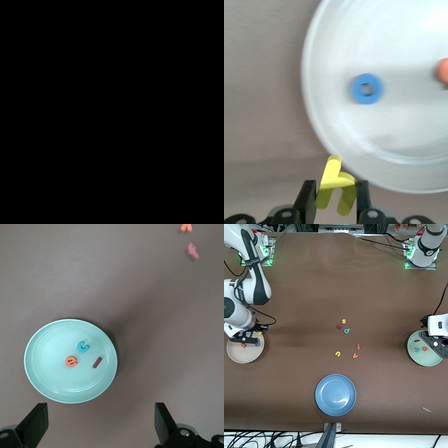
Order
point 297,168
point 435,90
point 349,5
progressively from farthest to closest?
1. point 297,168
2. point 435,90
3. point 349,5

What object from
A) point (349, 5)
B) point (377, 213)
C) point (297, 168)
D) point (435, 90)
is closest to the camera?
point (377, 213)

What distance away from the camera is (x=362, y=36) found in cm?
19.6

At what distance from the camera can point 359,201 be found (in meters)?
0.133

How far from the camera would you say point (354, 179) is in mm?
152

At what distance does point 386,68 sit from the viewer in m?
0.203

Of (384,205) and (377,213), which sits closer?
(377,213)

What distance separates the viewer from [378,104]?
21.1cm

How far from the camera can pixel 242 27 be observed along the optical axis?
202 millimetres

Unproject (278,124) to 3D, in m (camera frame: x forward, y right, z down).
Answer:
(0.223, -0.050, 0.010)

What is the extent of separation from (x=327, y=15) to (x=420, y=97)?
10.1cm

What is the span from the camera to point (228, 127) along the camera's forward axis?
0.735 feet

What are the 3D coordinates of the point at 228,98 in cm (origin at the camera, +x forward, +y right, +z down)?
(21.7, -9.1, -1.2)

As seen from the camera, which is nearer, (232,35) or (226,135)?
(232,35)

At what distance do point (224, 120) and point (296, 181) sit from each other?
84 millimetres

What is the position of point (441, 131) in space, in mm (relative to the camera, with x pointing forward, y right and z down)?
(216, 94, 18)

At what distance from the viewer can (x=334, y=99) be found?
0.673 ft

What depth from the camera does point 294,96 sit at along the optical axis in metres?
0.216

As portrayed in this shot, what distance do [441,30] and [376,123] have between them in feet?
0.305

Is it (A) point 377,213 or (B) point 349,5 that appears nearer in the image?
(A) point 377,213

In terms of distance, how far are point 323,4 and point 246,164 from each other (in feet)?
0.506

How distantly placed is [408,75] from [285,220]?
14.5 centimetres

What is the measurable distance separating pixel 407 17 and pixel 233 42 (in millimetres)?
140
